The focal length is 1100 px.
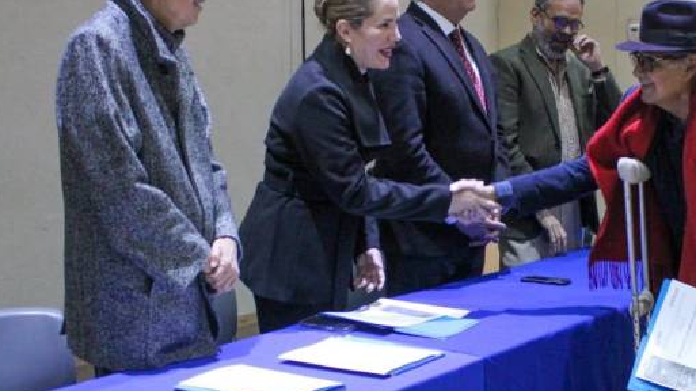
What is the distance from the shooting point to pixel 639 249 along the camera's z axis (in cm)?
269

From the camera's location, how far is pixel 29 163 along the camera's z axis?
4.75 meters

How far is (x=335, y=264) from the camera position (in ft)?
9.13

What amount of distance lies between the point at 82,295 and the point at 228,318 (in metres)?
0.73

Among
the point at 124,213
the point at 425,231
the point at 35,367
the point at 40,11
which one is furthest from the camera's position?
the point at 40,11

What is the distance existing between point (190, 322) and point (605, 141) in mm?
1114

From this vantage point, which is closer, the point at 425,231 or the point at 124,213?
the point at 124,213

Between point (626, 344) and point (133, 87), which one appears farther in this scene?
point (626, 344)

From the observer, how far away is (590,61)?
398cm

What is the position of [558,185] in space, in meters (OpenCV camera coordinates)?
(0.58, -0.03, 3.02)

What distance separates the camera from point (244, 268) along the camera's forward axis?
2782mm

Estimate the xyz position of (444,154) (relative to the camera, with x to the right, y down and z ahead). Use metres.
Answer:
(0.28, -0.12, 3.16)

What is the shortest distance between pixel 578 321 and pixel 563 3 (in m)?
1.56

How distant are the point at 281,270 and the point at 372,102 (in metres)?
0.49

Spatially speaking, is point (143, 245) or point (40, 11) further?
point (40, 11)

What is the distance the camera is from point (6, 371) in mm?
2508

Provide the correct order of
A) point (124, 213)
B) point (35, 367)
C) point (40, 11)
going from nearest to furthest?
point (124, 213) < point (35, 367) < point (40, 11)

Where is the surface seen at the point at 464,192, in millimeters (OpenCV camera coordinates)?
(311, -9, 2914)

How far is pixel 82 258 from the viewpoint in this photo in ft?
7.26

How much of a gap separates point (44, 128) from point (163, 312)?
2.76 m

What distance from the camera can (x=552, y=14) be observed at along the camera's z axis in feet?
12.6

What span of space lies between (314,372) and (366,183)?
67 centimetres

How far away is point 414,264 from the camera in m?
3.20
